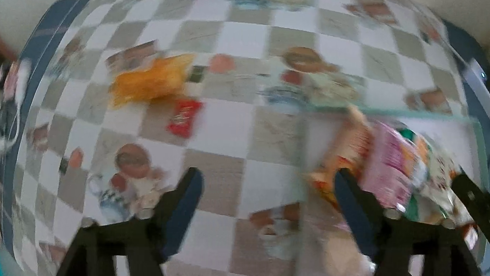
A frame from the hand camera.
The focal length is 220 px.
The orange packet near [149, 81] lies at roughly 20.1cm from the camera.
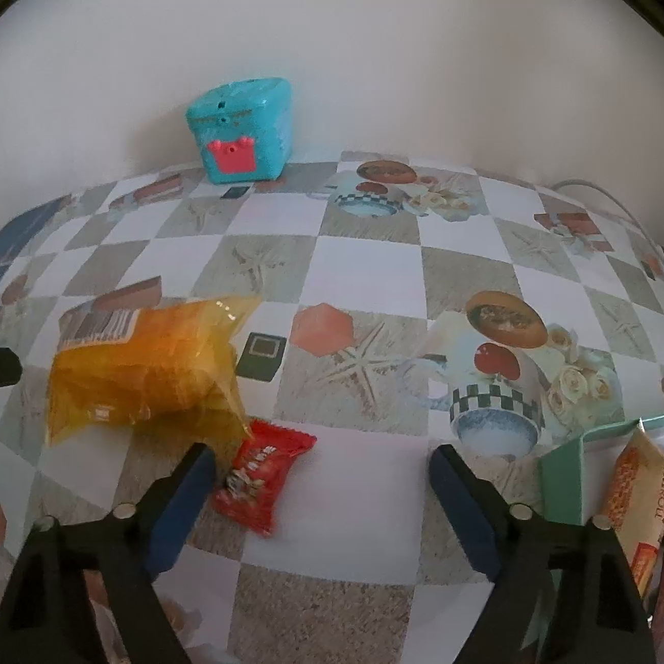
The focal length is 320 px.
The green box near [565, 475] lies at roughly 8.8cm from the camera.
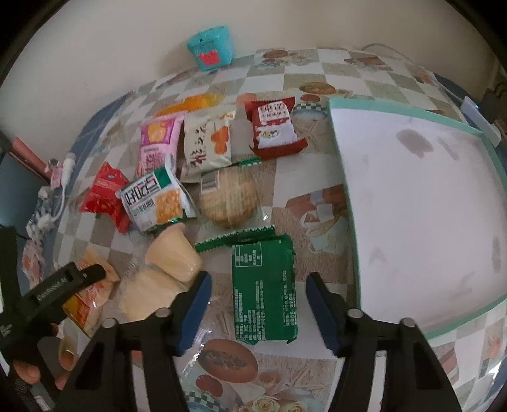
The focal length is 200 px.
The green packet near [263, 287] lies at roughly 12.2cm from the camera.
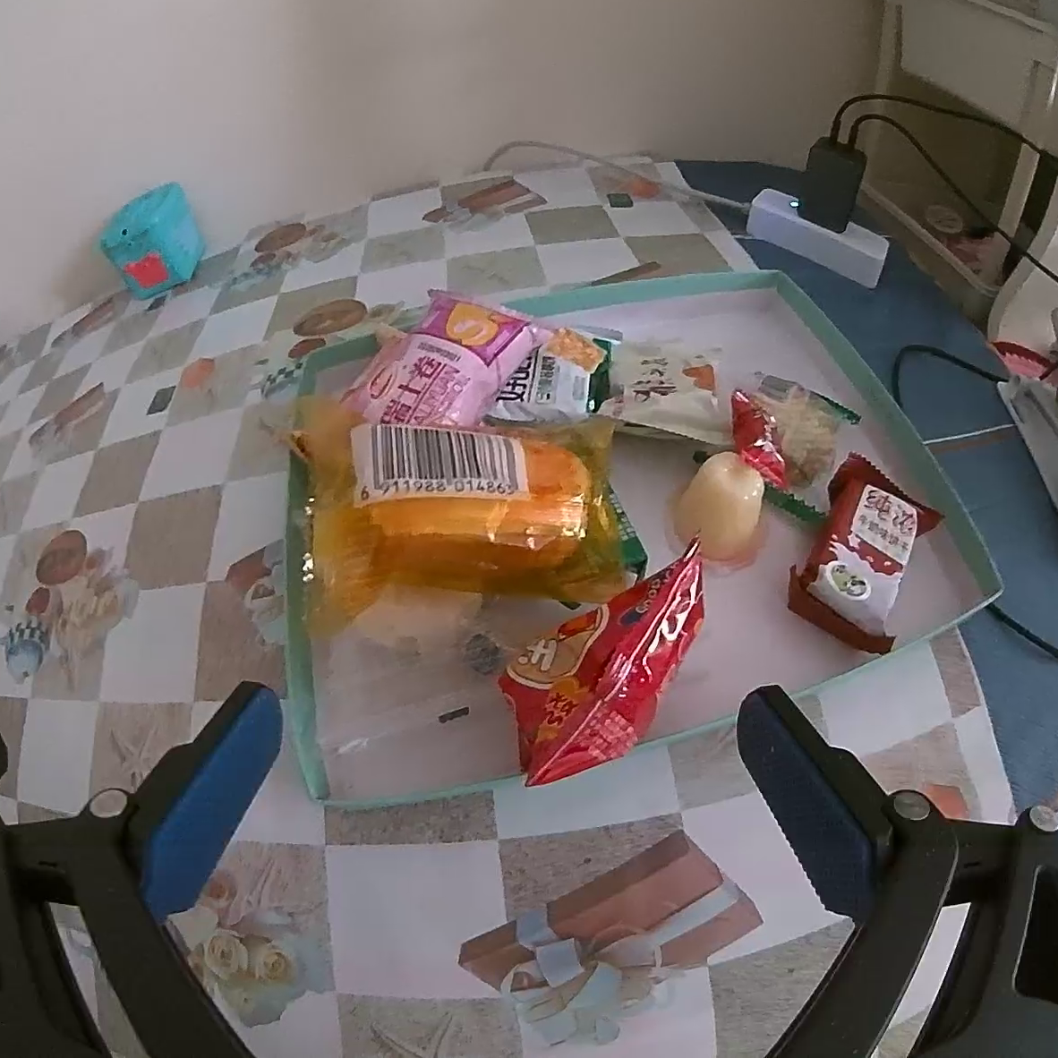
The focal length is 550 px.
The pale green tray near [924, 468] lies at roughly 20.9cm from the camera.
